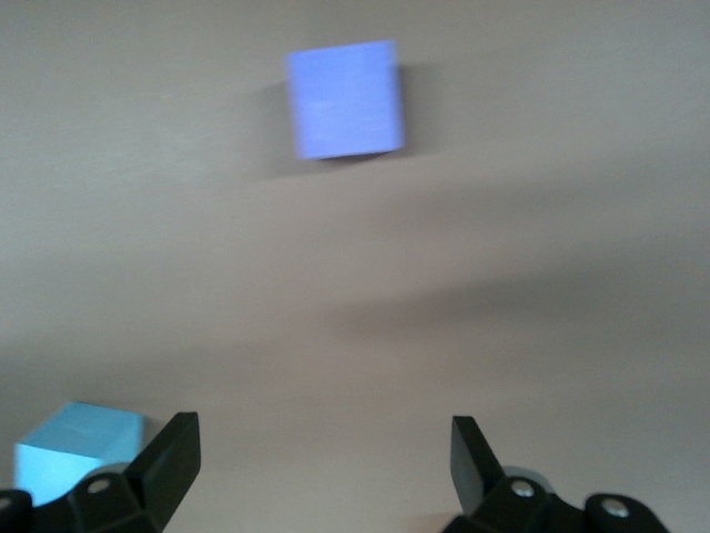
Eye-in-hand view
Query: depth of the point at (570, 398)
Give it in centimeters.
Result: 35.8 cm.
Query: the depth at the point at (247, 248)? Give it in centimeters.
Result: 33.4 cm.
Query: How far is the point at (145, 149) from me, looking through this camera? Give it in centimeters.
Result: 31.9 cm.
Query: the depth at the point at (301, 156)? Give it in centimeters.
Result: 31.7 cm.
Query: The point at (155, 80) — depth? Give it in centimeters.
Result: 30.7 cm.
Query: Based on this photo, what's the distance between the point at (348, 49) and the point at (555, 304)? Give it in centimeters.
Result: 24.3 cm.
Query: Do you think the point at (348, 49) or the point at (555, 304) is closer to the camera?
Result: The point at (348, 49).
